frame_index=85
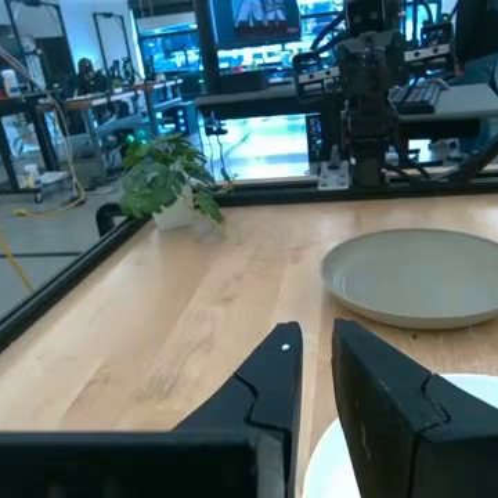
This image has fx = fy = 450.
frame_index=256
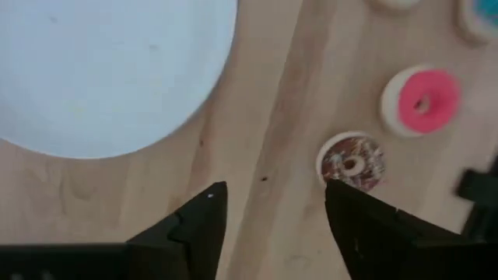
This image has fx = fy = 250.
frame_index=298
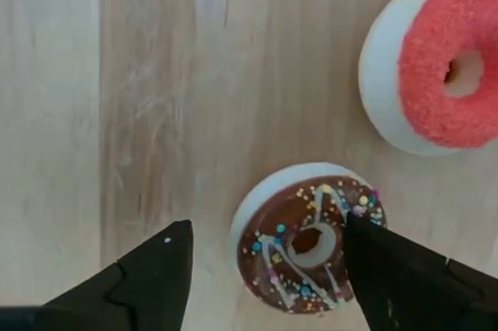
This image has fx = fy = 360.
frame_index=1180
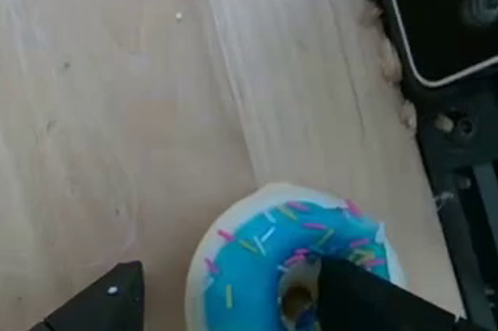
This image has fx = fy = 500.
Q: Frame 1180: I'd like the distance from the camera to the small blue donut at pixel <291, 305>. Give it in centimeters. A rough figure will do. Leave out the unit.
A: 10
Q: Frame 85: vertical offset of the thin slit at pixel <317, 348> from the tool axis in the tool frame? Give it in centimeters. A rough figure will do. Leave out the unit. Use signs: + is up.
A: -15
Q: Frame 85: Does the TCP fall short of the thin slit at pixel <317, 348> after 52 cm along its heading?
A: No.
